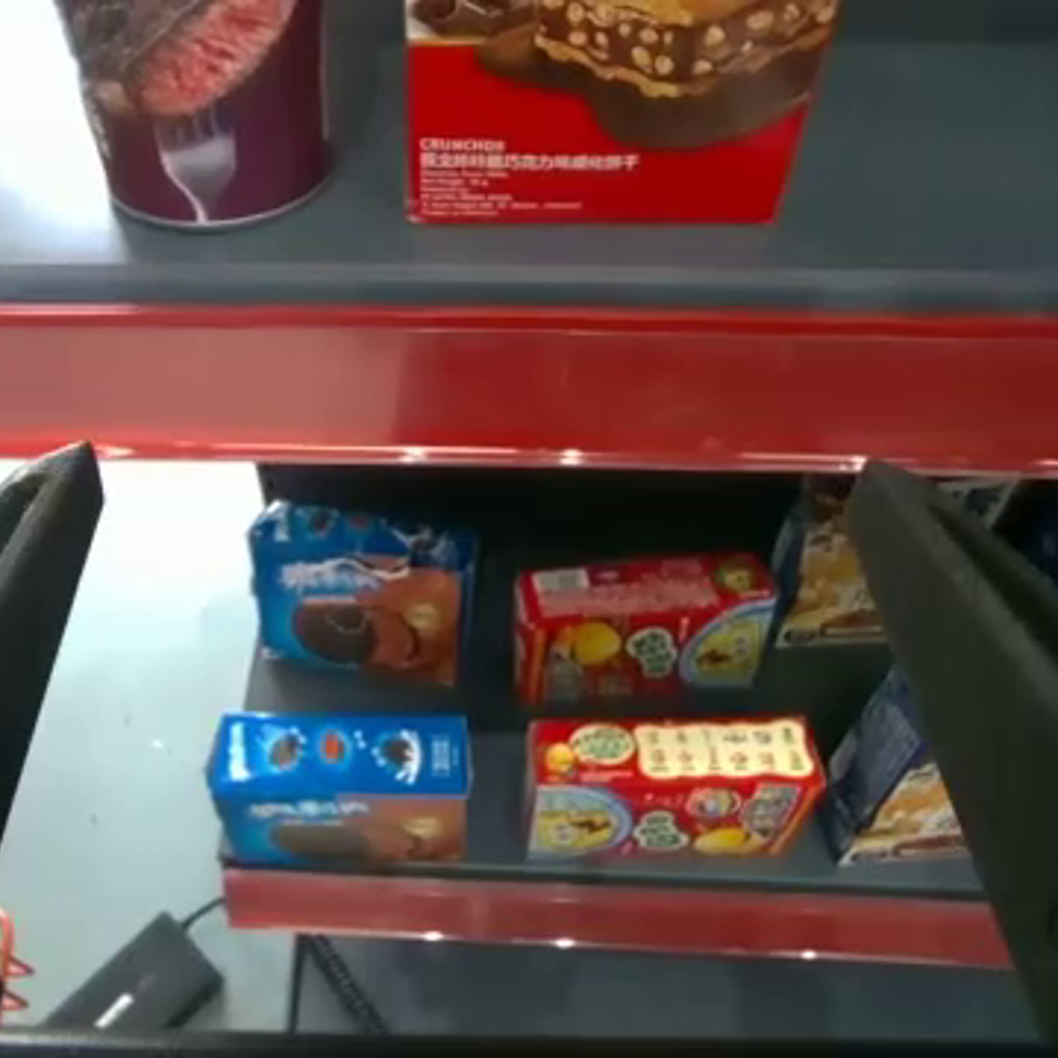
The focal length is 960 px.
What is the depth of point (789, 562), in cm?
60.3
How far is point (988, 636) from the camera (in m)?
0.096
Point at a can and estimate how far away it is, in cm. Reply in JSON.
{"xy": [204, 69], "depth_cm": 22.8}
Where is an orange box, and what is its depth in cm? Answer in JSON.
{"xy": [648, 789], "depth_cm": 49.6}
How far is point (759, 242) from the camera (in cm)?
24.3
